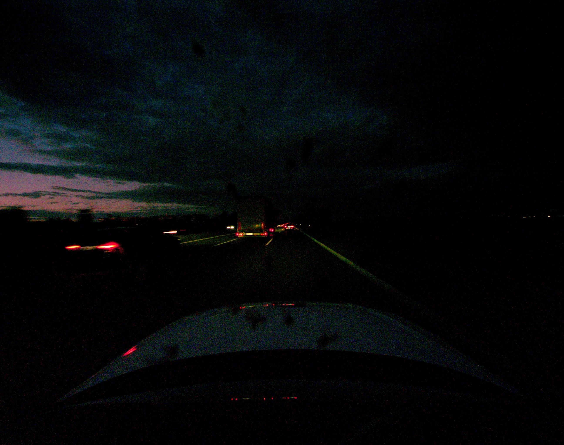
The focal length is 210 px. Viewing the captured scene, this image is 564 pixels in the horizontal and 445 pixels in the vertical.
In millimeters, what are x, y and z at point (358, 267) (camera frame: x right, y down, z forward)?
(2410, 1517, 7043)

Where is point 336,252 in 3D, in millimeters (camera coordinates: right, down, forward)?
(2508, 1533, 10560)

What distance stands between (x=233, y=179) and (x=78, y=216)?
30919 millimetres

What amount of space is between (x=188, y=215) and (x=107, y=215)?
31.0 metres

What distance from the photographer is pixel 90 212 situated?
32.0 metres

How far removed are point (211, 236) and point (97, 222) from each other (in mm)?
27667

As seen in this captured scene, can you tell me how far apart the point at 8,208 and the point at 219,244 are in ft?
102

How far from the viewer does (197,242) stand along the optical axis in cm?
1788

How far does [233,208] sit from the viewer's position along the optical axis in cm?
1741

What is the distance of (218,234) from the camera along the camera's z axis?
91.4 ft

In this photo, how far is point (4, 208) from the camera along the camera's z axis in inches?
1007

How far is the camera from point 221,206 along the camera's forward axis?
17.5 m

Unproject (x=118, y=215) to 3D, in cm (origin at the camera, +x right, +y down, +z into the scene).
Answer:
(-3366, -114, 4246)

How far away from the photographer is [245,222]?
57.8ft

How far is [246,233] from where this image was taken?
1773 cm

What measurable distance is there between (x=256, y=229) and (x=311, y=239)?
17.1 feet

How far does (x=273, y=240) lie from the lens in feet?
59.3
